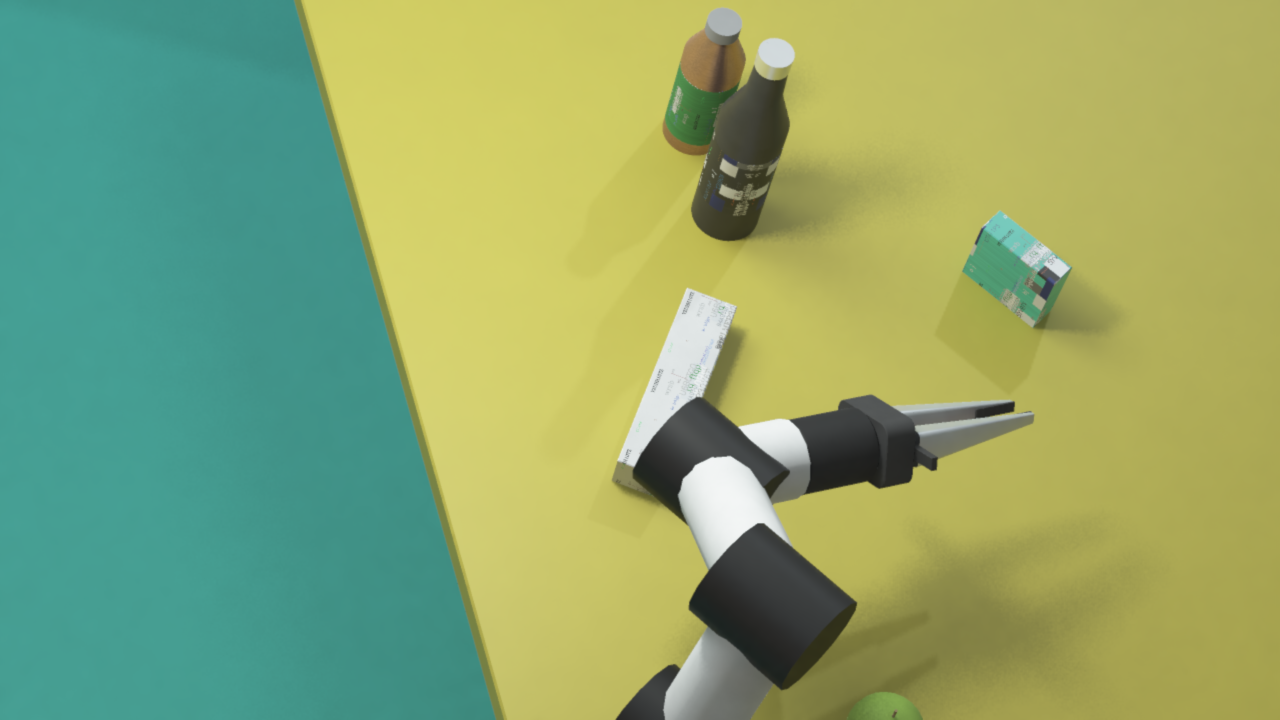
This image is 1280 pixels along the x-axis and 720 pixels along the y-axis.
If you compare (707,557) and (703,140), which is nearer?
(707,557)

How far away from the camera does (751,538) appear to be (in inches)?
87.67

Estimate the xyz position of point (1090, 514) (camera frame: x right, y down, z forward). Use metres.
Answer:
(0.380, 0.130, 2.652)

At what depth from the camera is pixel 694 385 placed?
2615 mm

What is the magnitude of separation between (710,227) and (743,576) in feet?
1.906

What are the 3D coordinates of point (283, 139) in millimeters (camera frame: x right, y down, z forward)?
(-431, -266, 3803)

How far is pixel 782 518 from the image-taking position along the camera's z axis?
2601 millimetres

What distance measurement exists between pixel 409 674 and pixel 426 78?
900 millimetres

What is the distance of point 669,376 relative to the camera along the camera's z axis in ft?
8.583

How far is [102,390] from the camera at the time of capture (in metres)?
3.580

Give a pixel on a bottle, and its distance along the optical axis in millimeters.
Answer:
(704, 82), 2695 millimeters

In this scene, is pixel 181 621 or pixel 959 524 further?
pixel 181 621

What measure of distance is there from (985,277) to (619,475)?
1.293ft

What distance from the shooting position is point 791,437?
2.411 metres

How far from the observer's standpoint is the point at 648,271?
2710mm

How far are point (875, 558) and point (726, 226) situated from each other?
0.329 m

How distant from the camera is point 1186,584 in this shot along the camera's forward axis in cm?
263.0

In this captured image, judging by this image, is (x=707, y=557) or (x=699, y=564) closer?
(x=707, y=557)
